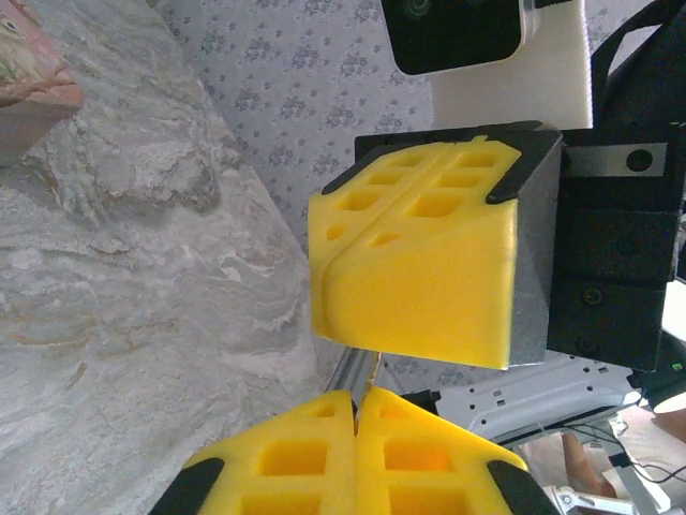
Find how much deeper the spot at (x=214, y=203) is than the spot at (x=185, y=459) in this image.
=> 22.1 centimetres.
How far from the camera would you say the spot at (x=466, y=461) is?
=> 6.3 centimetres.
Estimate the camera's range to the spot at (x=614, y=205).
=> 12.0 centimetres.
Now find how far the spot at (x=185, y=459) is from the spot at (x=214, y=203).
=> 32.6 centimetres.
